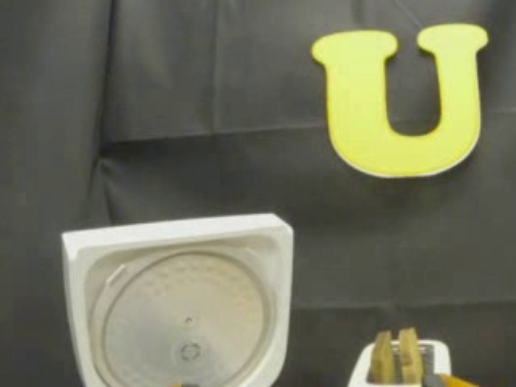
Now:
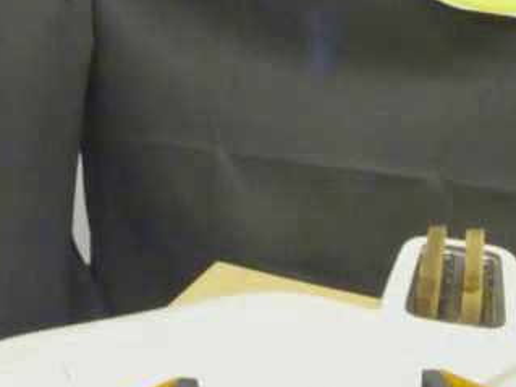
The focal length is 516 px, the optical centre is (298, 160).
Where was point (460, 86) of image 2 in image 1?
[394, 233]
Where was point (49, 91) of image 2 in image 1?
hidden
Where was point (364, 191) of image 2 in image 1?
[333, 322]
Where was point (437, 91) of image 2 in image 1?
[378, 239]
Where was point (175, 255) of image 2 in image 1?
out of view
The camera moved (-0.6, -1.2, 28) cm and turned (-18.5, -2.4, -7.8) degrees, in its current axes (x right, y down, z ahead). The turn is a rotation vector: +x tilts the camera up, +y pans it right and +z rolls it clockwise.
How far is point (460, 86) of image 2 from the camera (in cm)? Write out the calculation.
Same point in image 1: (394, 233)
Lens distortion: too large to triangulate
Depth: about 72.1 cm
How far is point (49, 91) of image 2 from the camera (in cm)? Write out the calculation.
Same point in image 1: hidden, so can't triangulate
Depth: about 89.2 cm
